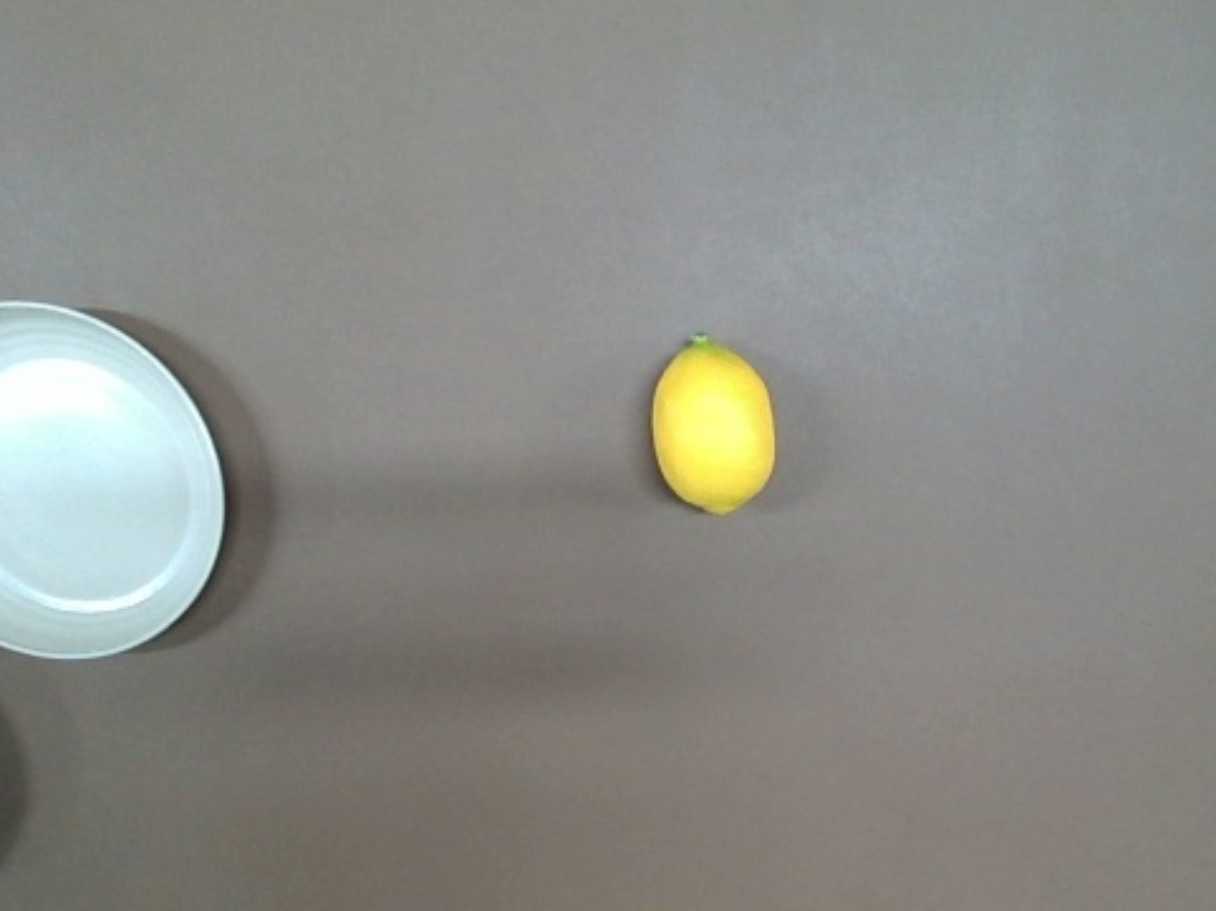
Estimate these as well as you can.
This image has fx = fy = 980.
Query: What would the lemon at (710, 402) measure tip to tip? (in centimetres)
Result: ~8.9 centimetres.
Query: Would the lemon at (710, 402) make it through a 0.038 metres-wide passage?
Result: No.
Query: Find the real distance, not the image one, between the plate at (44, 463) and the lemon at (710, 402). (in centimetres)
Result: ~37.9 centimetres.
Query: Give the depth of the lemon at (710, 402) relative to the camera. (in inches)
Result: ~19.3 inches.
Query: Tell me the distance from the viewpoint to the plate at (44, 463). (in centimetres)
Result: ~54.6 centimetres.
